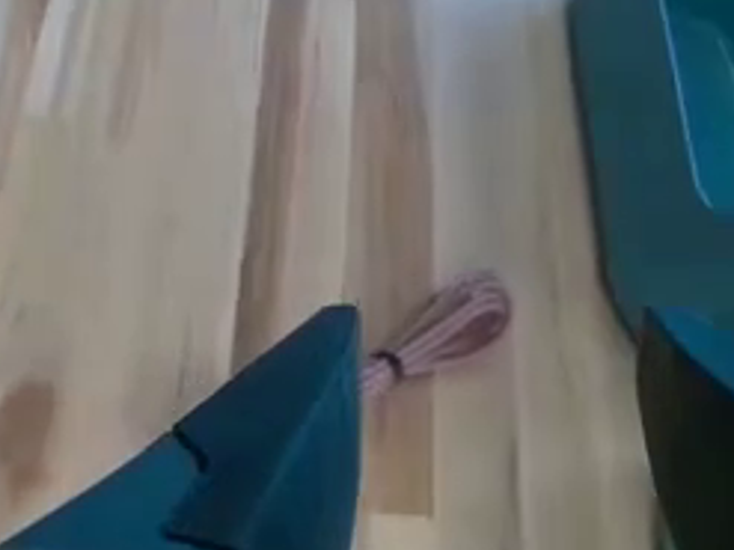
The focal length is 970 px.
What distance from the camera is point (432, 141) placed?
0.43m

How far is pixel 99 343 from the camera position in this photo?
31.9cm

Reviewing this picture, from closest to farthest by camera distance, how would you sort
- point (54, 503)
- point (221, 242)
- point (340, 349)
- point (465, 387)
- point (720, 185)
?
1. point (340, 349)
2. point (54, 503)
3. point (221, 242)
4. point (465, 387)
5. point (720, 185)

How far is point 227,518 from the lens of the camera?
0.06m

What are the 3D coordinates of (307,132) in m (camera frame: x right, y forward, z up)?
(-0.024, 0.397, 0.059)

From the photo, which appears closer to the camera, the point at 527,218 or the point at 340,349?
the point at 340,349

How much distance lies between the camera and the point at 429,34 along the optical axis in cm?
45.8

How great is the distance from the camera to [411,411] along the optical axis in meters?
0.38

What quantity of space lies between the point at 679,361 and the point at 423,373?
295 mm

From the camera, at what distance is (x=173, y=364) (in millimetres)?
330

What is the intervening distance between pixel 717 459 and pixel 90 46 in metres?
0.32

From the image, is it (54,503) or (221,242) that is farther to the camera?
(221,242)

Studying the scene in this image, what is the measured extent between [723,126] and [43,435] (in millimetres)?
436

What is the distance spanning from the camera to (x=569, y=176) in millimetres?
479

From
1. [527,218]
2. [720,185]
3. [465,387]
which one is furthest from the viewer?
[720,185]

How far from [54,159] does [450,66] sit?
203 mm

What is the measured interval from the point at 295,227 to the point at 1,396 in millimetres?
126

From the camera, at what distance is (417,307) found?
1.304 ft

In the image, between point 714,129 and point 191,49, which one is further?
point 714,129

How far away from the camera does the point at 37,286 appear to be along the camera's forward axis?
0.31m

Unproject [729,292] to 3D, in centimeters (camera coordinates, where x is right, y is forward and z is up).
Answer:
(15.4, 40.2, -0.7)

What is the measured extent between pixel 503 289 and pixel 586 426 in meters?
0.07

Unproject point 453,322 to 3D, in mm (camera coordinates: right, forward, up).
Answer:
(35, 388, -18)
